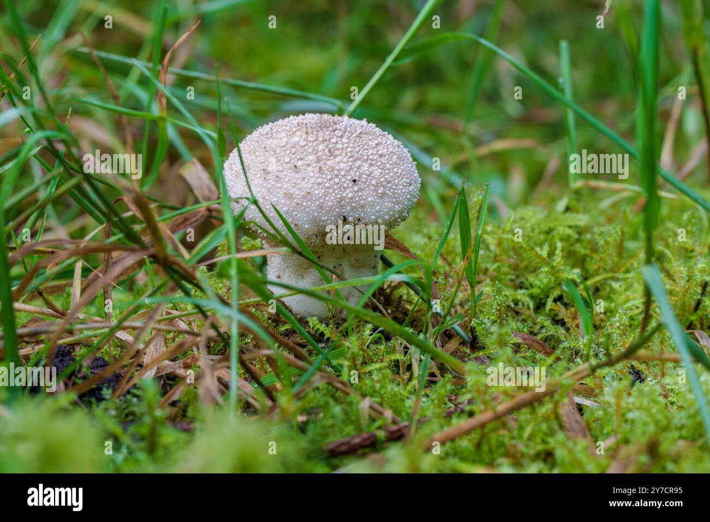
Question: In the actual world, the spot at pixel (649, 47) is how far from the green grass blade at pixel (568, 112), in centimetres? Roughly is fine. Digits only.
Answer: 12

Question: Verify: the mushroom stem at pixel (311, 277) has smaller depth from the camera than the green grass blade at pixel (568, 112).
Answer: yes

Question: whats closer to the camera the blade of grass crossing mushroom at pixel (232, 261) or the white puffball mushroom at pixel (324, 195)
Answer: blade of grass crossing mushroom

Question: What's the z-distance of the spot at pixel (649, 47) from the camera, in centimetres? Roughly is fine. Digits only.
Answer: 15

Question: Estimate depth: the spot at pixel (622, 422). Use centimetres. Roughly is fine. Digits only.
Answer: 17

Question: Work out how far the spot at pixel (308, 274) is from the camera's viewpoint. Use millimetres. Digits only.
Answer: 217

